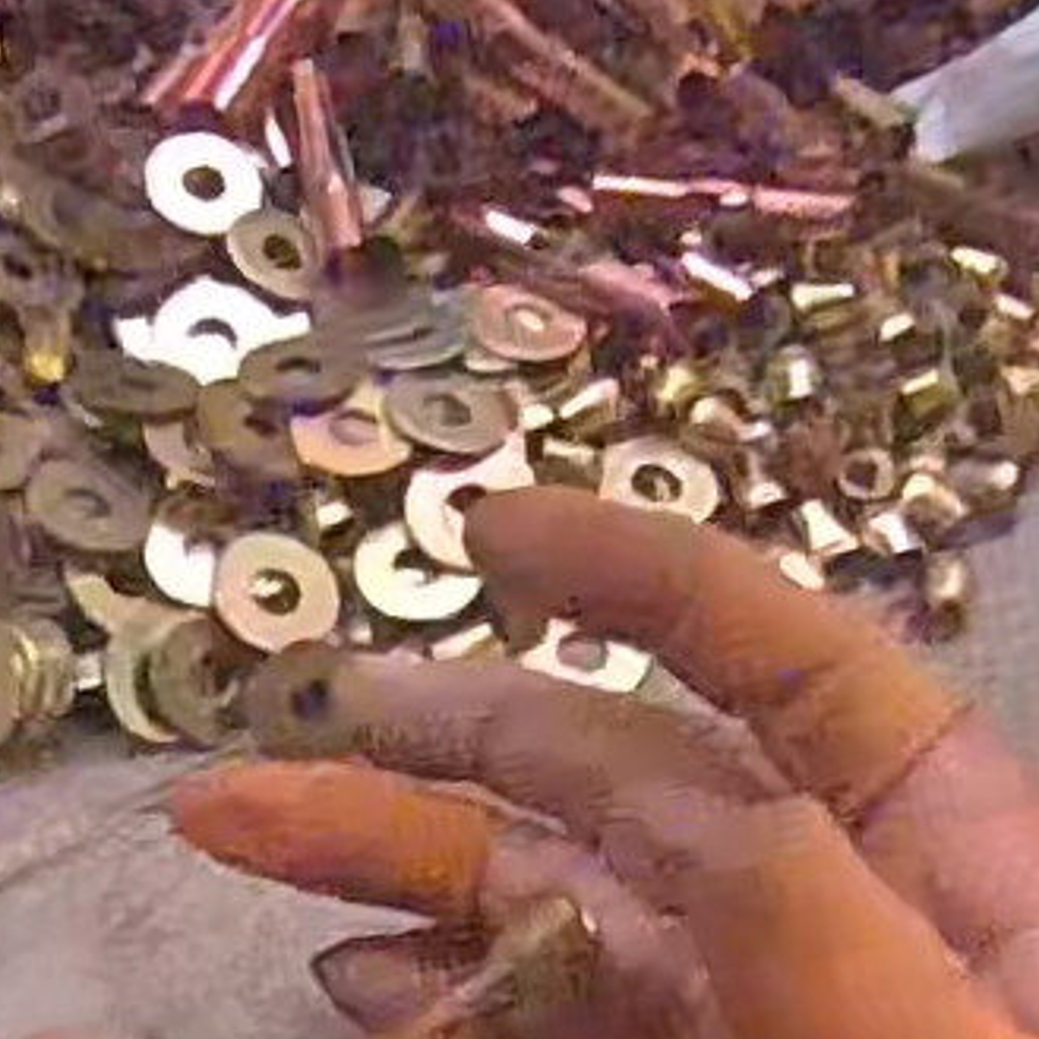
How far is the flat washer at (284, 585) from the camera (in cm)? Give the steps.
Edges: (211, 600), (342, 600)
Real size: about 2.1 cm
Apparent size = 342 - 211 = 131 px
Focal length: about 1930 px
Distance = focal length * real size / apparent size = 1930 * 2.1 / 131 = 30.9 cm
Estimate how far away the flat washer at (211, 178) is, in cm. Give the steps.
Edges: (143, 184), (265, 184)
Real size: about 2.2 cm
Apparent size = 265 - 143 = 122 px
Distance = focal length * real size / apparent size = 1930 * 2.2 / 122 = 34.8 cm
